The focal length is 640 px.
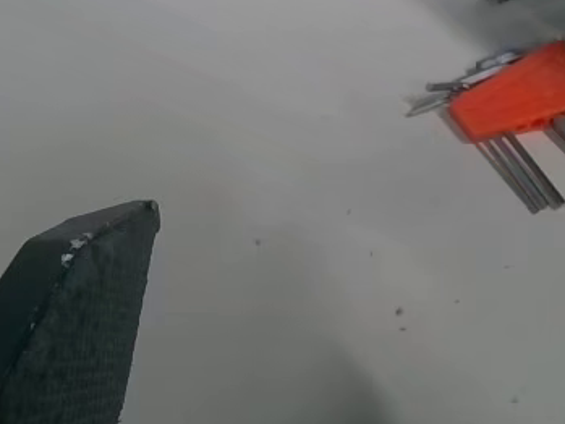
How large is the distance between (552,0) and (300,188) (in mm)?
134

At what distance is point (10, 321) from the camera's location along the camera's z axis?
0.066 meters

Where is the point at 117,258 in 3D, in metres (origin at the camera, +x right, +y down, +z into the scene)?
(-0.022, 0.006, 0.087)

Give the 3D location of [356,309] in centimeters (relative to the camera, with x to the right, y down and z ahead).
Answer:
(1.8, 2.4, 15.9)

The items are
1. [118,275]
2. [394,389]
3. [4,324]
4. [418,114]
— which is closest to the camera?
[4,324]

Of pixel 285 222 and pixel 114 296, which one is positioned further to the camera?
pixel 285 222

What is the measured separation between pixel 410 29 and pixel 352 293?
0.366 feet

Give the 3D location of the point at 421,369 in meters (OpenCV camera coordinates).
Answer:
(0.032, 0.037, 0.149)

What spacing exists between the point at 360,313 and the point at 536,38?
0.434 ft

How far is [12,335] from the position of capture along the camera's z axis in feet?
0.209

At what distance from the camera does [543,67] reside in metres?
0.201

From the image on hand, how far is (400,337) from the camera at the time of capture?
15.4 centimetres

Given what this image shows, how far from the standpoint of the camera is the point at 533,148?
194 millimetres

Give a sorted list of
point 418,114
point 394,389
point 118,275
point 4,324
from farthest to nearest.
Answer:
point 418,114, point 394,389, point 118,275, point 4,324

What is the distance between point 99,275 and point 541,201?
141 mm

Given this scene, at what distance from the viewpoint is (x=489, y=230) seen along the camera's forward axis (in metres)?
0.177

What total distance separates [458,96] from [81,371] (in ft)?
0.525

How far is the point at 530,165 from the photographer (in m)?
0.189

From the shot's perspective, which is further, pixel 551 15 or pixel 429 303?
pixel 551 15

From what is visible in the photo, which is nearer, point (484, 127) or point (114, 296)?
point (114, 296)

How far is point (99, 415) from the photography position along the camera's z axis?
8.0 cm

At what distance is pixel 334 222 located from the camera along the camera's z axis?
17.5cm
